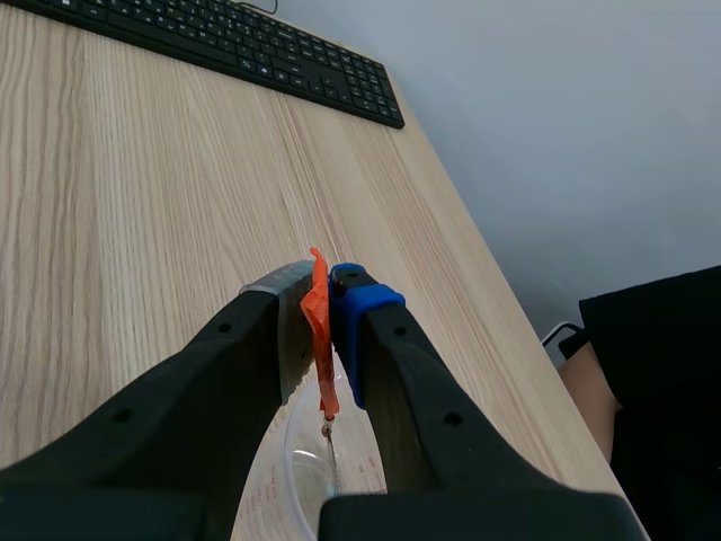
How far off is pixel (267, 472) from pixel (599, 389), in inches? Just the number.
18.2
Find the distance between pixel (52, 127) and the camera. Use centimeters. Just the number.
28.8
